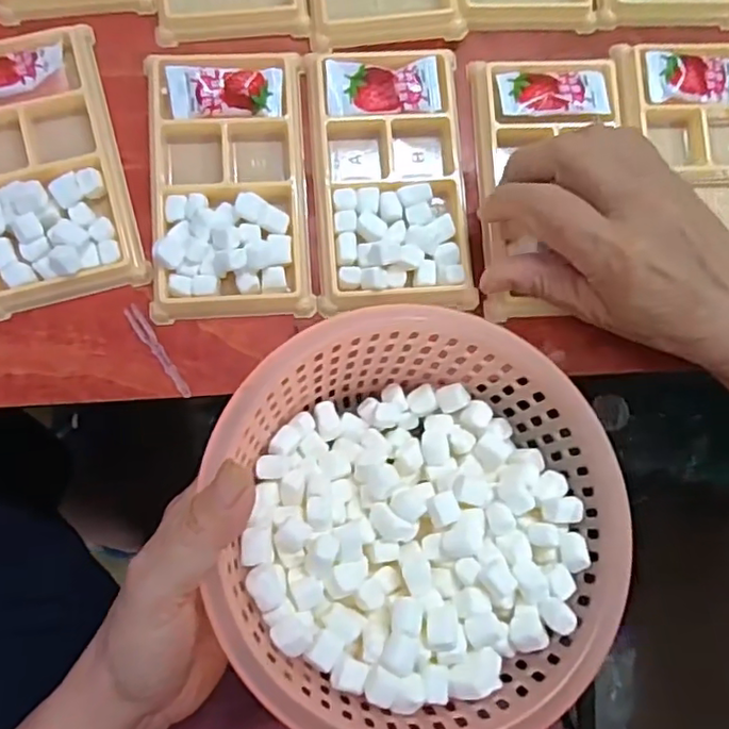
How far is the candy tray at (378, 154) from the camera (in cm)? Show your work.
Edges: (385, 52), (400, 301)
Real span ≈ 12.6 cm
Apparent span = √((400 − 385)² + (301 − 52)²) = 249 px
Focal length ≈ 620 px
Distance from the camera = focal length × real span ÷ apparent span = 620 × 12.6 ÷ 249 = 31.4 cm
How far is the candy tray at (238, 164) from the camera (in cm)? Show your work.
Edges: (226, 55), (234, 316)
Real span ≈ 12.9 cm
Apparent span = √((234 − 226)² + (316 − 55)²) = 261 px
Distance from the camera = focal length × real span ÷ apparent span = 620 × 12.9 ÷ 261 = 30.6 cm
